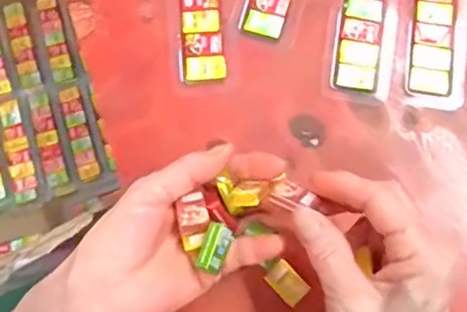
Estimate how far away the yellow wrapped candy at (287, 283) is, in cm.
33.7
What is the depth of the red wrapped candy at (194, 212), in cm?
30.5
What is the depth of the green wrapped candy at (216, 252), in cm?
30.1
